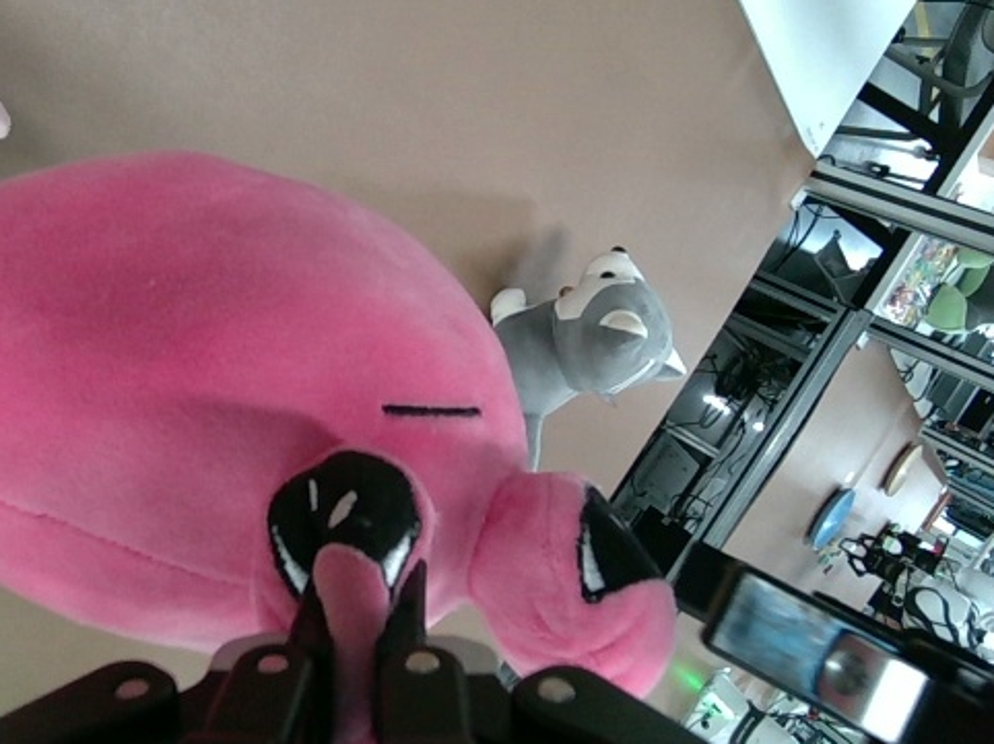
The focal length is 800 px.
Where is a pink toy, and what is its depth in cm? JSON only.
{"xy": [170, 386], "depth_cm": 19.1}
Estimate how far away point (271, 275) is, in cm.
20.7
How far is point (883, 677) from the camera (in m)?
0.290
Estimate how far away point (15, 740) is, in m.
0.100
